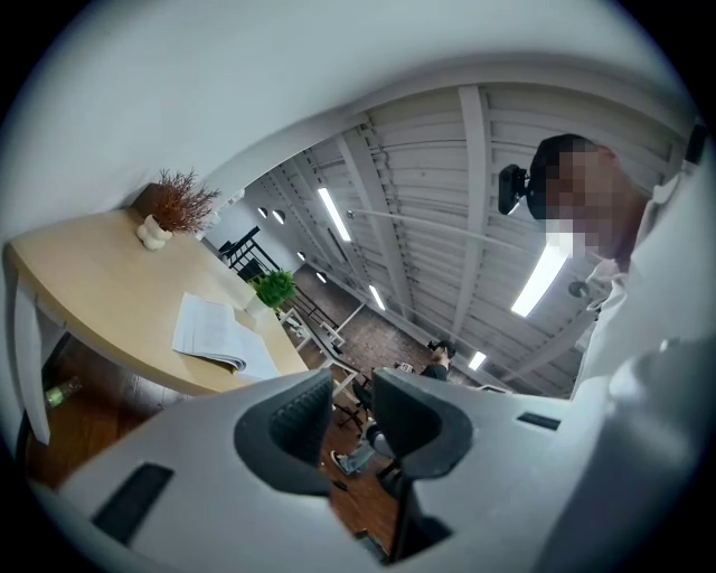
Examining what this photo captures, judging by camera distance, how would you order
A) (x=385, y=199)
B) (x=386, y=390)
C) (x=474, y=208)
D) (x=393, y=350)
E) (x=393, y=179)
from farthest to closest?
1. (x=393, y=350)
2. (x=385, y=199)
3. (x=393, y=179)
4. (x=474, y=208)
5. (x=386, y=390)

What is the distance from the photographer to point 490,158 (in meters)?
1.039

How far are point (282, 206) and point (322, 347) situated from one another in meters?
4.879

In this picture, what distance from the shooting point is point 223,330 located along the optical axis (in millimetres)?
376

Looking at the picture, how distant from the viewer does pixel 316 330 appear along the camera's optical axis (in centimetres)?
218.0

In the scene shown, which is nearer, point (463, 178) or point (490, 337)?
point (463, 178)

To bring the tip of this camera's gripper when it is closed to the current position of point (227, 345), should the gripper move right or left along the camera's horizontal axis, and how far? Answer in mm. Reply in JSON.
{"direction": "left", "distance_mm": 323}

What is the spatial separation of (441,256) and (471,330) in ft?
6.671

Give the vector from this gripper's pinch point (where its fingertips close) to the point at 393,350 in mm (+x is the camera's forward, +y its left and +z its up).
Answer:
(4116, -949, -1654)

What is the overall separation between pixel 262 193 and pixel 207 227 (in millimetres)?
3621

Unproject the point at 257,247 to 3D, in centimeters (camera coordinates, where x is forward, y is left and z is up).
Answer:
(347.8, 224.3, 86.6)

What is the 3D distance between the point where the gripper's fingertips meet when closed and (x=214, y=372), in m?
0.393

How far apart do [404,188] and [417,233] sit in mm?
791

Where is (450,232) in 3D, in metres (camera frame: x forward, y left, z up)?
(2.180, -1.336, 0.769)

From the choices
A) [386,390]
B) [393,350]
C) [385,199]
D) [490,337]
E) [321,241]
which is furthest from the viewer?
[321,241]

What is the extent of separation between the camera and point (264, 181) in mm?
4277

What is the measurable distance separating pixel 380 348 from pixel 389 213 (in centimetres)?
329.4

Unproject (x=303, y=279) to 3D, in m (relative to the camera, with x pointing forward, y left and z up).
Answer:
(5.127, 1.650, 0.210)

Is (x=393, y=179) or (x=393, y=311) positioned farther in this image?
(x=393, y=311)

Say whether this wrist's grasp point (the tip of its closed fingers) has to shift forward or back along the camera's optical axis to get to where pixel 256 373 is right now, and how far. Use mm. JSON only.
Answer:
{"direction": "forward", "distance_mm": 299}

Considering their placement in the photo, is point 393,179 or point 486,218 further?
point 393,179

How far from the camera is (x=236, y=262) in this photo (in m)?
3.273

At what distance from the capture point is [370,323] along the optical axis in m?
4.648

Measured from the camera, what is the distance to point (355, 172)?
2.111m

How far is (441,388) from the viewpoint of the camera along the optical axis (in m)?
0.072

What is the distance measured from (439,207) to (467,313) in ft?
7.554

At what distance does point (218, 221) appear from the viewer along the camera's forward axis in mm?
1792
